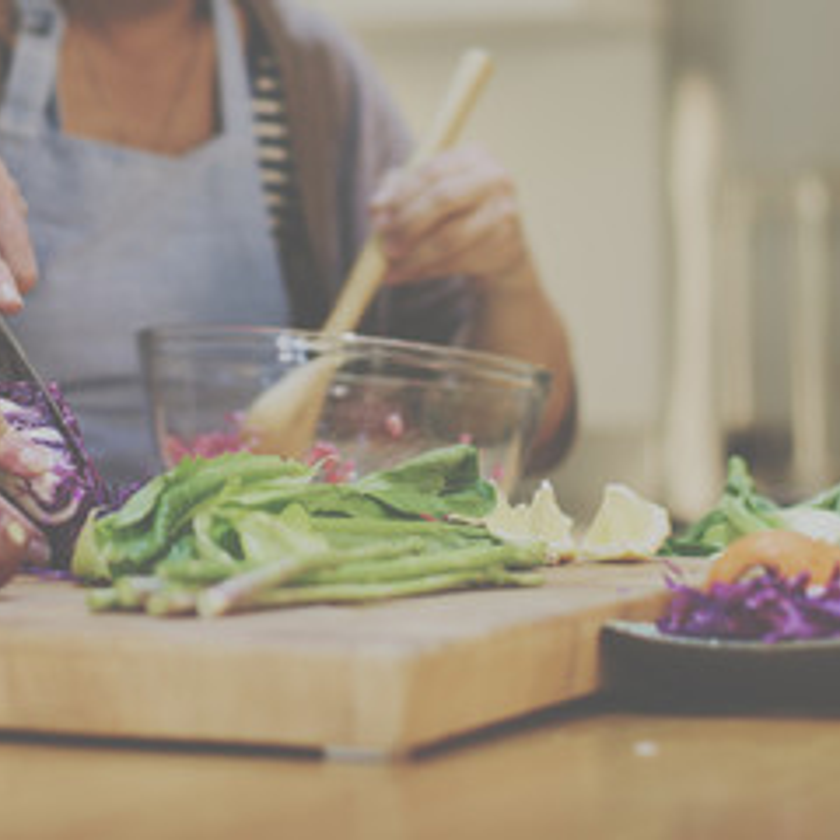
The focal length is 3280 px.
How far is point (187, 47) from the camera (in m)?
2.67
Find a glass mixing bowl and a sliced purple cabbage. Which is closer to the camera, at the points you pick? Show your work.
Glass mixing bowl: pixel (351, 397), depth: about 212.4 cm
Sliced purple cabbage: pixel (785, 610), depth: about 148.8 cm
Compare the depths: 148.8 < 212.4
Closer to the camera: sliced purple cabbage
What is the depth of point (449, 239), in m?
2.44
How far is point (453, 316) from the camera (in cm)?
274.0
